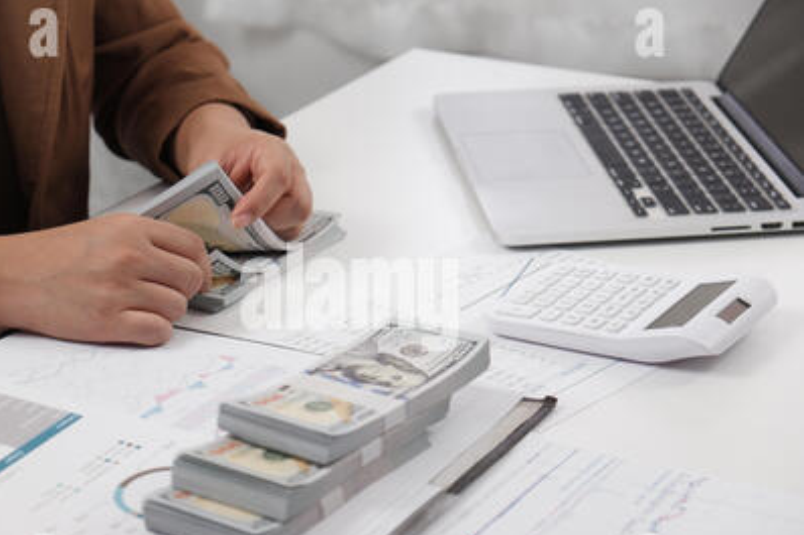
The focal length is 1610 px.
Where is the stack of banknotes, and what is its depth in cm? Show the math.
Position in the image: (314, 441)
Edge pixels: (164, 533), (483, 340)
Apparent span = √((483 - 164)² + (533 - 340)²) = 373 px
Physical span ≈ 17.2 cm
Depth = focal length × physical span / apparent span = 1610 × 17.2 / 373 = 74.2 cm
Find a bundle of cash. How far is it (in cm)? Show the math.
Position in the image: (255, 525)
Edge pixels: (148, 527), (427, 447)
Apparent span = √((427 - 148)² + (527 - 447)²) = 290 px
Physical span ≈ 13.0 cm
Depth = focal length × physical span / apparent span = 1610 × 13.0 / 290 = 72.2 cm
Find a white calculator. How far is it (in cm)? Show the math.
Position in the image: (627, 309)
Edge pixels: (495, 303), (762, 315)
Apparent span = √((762 - 495)² + (315 - 303)²) = 267 px
Physical span ≈ 14.7 cm
Depth = focal length × physical span / apparent span = 1610 × 14.7 / 267 = 88.6 cm
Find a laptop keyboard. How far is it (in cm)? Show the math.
Position in the image: (671, 154)
Edge pixels: (560, 97), (788, 208)
Apparent span = √((788 - 560)² + (208 - 97)²) = 254 px
Physical span ≈ 17.2 cm
Depth = focal length × physical span / apparent span = 1610 × 17.2 / 254 = 109.0 cm
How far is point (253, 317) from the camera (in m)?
0.932
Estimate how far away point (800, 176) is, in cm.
103.3
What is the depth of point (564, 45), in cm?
135.3
